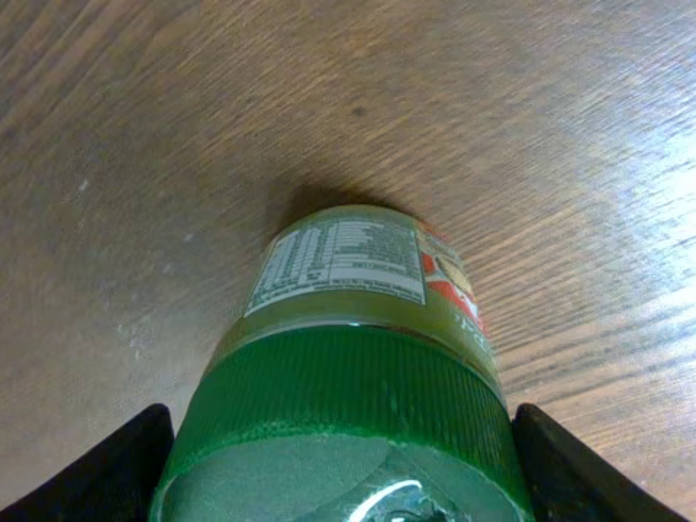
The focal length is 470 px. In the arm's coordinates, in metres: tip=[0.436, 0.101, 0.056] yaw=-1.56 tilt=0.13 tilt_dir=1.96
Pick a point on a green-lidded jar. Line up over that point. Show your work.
Green-lidded jar: at (347, 422)
Going straight down, the gripper lands at: (359, 280)
Error right in the picture ≈ 0.004 m
Error up in the picture ≈ 0.025 m (measured parallel to the ground, though from here the point appears below the landing spot)
Picture right, in the arm's axes = (cos(yaw), sin(yaw)) = (cos(-1.56), sin(-1.56)) = (0.011, -1.000)
Picture up, in the arm's axes = (-sin(yaw), cos(yaw)) = (1.000, 0.011)
Move = error right · picture right + error up · picture up = 0.004 · (0.011, -1.000) + 0.025 · (1.000, 0.011) = (0.025, -0.004) m
New position = tip + move = (0.436, 0.101) + (0.025, -0.004) = (0.461, 0.097) m
Distance to move = √(0.025² + (-0.004)²) = 0.025 m
Lined up already (within 0.02 m)? 0.025 ≥ 0.02, so no
